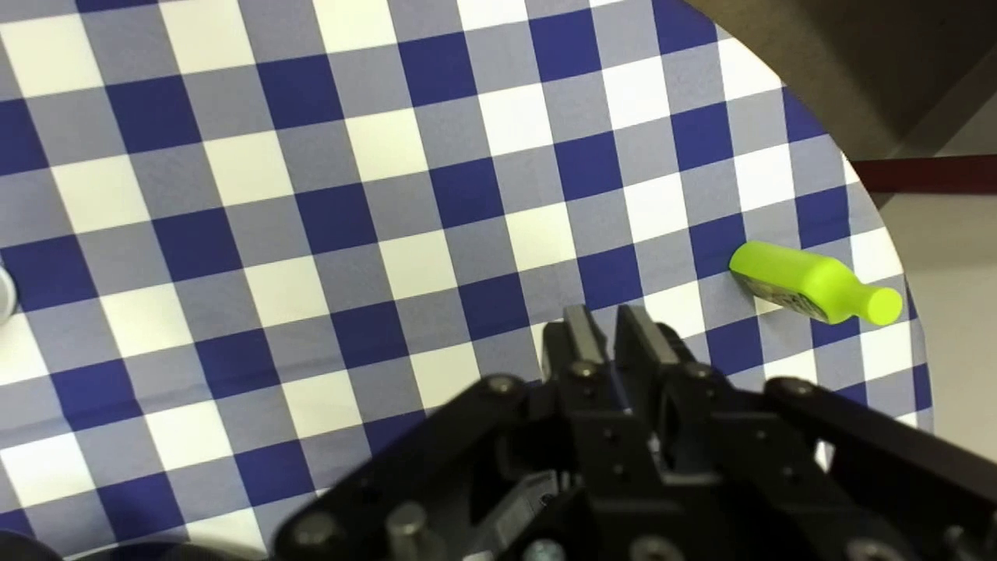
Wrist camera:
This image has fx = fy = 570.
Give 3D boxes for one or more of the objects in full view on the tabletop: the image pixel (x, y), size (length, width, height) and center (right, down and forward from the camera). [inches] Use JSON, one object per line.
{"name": "green bottle", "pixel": [820, 287], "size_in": [1.6, 1.3, 4.6], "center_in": [7.6, 0.0, 14.6]}

